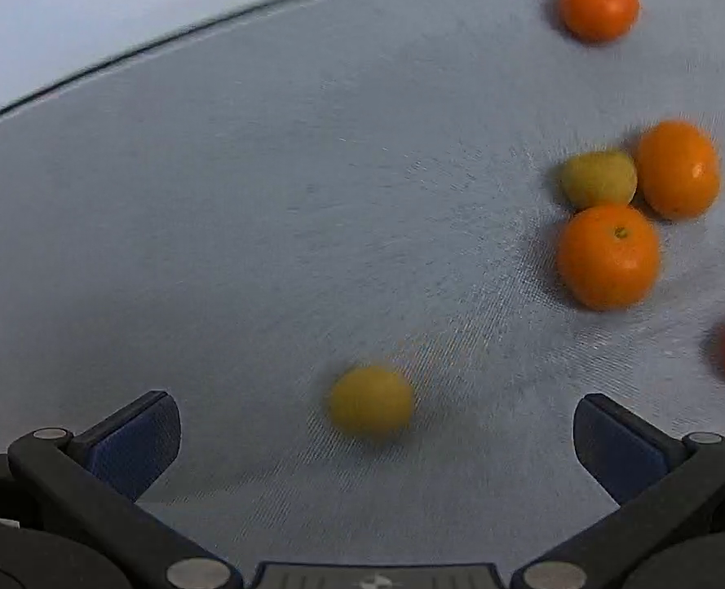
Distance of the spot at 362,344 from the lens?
around 21.6 centimetres
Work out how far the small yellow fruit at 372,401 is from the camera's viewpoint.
around 19.6 centimetres
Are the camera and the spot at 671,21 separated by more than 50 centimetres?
no
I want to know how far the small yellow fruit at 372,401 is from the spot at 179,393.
around 7.2 centimetres
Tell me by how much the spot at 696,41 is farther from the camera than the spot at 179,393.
around 3.8 centimetres
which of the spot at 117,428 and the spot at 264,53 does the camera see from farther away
the spot at 264,53
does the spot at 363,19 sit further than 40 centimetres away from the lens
no
